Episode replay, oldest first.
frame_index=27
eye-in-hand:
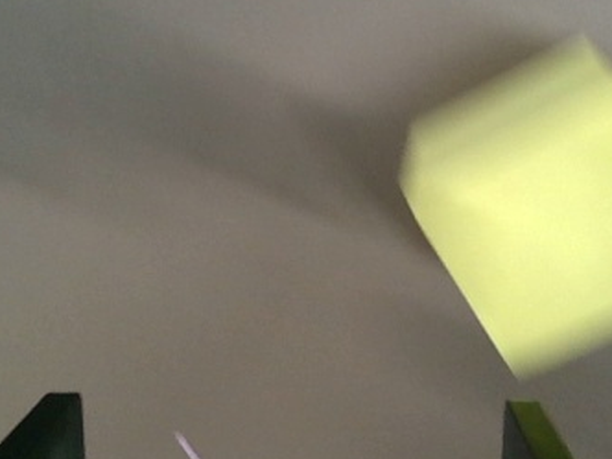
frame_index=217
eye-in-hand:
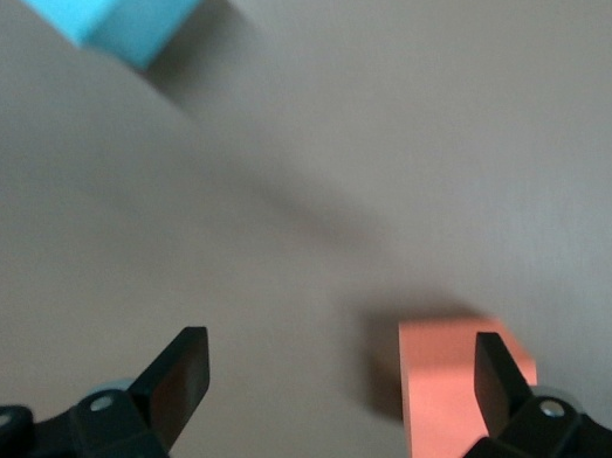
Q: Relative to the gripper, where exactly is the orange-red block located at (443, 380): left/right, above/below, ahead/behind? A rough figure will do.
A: 4 centimeters to the right, 3 centimeters down and 4 centimeters forward.
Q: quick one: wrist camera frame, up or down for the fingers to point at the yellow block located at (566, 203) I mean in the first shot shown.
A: Up.
